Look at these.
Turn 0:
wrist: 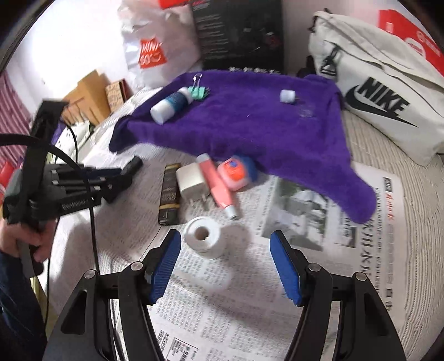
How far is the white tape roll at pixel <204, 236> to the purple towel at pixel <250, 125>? around 16.8 cm
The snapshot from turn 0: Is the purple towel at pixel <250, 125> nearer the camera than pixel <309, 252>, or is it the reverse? pixel <309, 252>
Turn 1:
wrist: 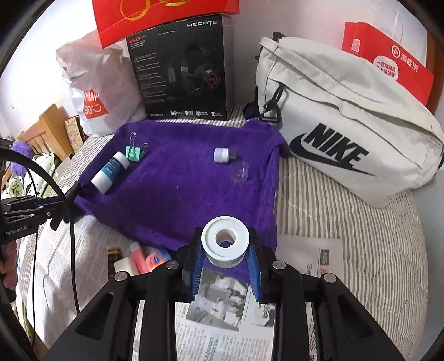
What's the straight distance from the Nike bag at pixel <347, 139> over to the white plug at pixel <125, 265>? around 31.8 cm
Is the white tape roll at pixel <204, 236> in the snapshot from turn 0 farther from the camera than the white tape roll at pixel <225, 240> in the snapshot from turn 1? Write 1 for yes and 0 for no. 1
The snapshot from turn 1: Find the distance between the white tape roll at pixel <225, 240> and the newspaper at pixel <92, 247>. around 23.4 cm
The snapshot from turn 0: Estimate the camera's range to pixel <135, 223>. around 17.1 cm
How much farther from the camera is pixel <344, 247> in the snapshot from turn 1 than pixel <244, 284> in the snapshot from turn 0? 5.7 cm
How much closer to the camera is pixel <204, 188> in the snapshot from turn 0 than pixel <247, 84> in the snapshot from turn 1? 19.4 cm
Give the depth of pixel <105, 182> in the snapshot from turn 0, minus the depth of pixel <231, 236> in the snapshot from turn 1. 5.7 cm
